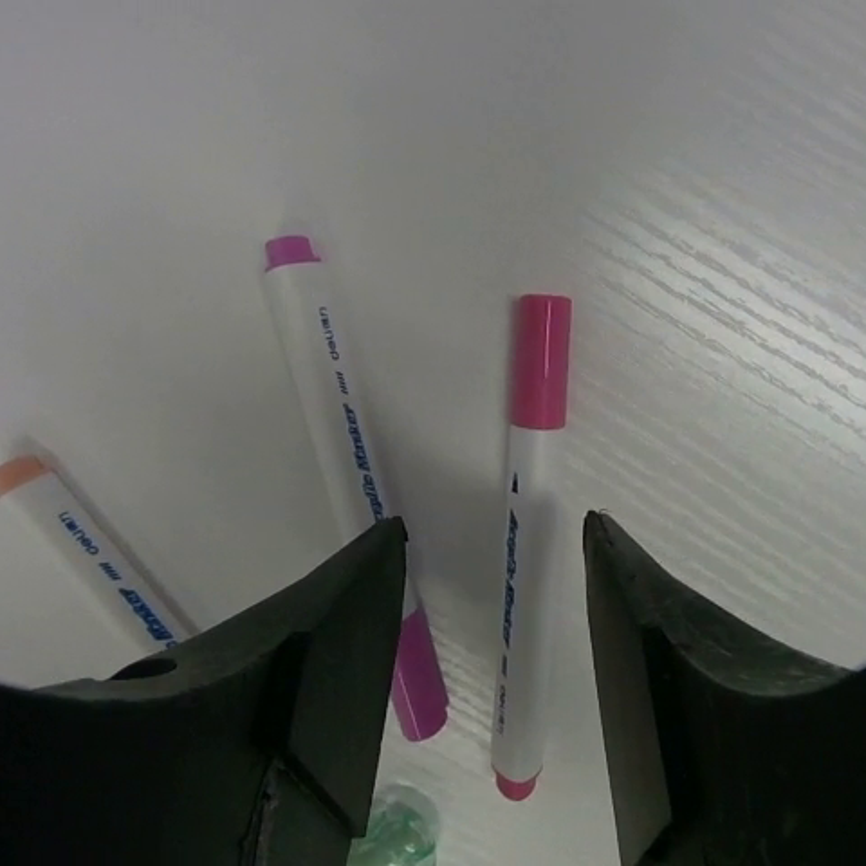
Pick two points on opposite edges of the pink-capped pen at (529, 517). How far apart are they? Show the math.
Physical size ≈ 12.8 cm
Edge pixels: (513, 800), (543, 294)
Size in pixels = √((543 − 513)² + (800 − 294)²) = 507 px
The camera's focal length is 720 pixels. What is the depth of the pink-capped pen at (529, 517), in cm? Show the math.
Depth = focal length × physical size ÷ size in pixels = 720 × 12.8 ÷ 507 = 18.2 cm
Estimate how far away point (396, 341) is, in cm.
17.2
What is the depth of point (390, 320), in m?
0.172
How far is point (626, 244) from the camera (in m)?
0.170
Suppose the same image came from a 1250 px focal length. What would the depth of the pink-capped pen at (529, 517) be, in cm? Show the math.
Depth = focal length × physical size ÷ size in pixels = 1250 × 12.8 ÷ 507 = 31.6 cm
